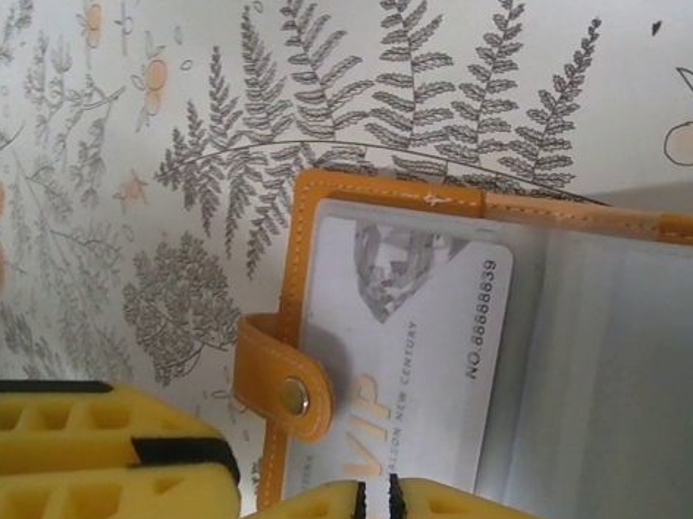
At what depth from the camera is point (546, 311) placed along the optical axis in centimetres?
10.5

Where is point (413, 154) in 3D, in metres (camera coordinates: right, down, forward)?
(0.016, -0.025, 0.140)

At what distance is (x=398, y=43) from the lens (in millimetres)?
143

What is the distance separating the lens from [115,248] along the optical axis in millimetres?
238

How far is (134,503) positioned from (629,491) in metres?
0.09

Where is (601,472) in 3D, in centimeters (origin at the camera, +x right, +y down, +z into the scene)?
(4.4, 3.7, 9.6)

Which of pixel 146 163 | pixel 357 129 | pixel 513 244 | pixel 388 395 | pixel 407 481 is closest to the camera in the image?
pixel 407 481

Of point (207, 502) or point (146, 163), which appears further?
point (146, 163)

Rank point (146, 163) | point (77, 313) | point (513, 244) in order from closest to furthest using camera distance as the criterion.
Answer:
point (513, 244) < point (146, 163) < point (77, 313)

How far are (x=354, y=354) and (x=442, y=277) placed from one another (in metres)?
0.03

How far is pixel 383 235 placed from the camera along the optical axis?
0.435ft

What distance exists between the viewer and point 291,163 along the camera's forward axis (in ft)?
0.55

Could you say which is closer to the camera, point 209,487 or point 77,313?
point 209,487

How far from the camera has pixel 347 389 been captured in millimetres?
140

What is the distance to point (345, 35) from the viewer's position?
0.505ft

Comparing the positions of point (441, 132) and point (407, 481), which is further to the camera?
point (441, 132)

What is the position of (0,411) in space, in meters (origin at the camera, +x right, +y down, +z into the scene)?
(-0.082, 0.036, 0.136)

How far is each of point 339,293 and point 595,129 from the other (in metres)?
0.07

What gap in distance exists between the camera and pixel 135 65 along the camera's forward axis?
22.5 cm

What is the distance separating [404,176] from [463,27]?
36mm

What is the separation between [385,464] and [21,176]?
261 millimetres

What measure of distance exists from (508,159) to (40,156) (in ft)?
0.81

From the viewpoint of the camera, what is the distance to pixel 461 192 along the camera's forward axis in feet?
0.41
